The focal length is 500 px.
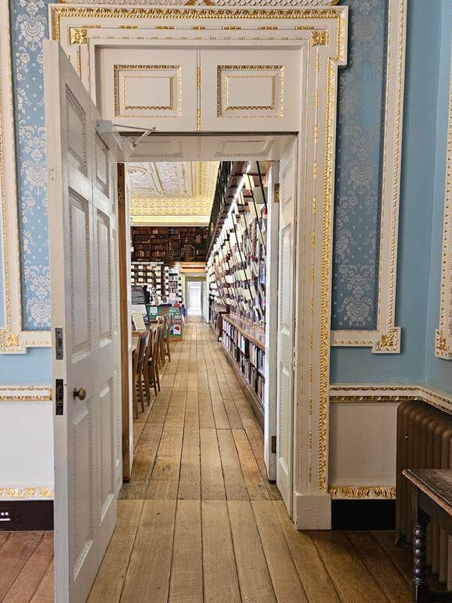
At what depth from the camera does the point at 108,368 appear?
9.24 ft

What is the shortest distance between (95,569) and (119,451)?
3.01ft

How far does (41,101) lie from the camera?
3015 mm

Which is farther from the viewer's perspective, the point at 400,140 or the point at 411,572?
the point at 400,140

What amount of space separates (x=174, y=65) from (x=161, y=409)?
4438 millimetres

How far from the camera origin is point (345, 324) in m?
3.12

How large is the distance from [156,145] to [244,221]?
13.7 ft

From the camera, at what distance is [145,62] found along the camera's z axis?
9.88 ft

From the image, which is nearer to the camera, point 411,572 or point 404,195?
point 411,572

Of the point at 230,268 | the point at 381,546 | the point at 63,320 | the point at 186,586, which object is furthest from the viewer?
the point at 230,268

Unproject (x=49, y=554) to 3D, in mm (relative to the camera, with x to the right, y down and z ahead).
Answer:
(-1007, 1446, 2698)

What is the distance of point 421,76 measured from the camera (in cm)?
312

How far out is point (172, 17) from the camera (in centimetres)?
299

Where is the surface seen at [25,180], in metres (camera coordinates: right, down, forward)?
(-1.20, -0.72, 3.02)

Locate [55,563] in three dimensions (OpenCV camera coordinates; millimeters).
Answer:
(-687, 1053, 1898)

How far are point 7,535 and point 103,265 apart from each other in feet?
5.85

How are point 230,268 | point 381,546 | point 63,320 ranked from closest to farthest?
point 63,320
point 381,546
point 230,268

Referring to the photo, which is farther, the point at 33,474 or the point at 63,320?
the point at 33,474

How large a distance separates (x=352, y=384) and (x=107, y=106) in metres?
2.22

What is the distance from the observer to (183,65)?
303 cm

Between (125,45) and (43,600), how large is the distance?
299cm

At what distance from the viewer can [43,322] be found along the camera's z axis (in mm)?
3030

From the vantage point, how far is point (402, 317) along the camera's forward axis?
10.3 ft
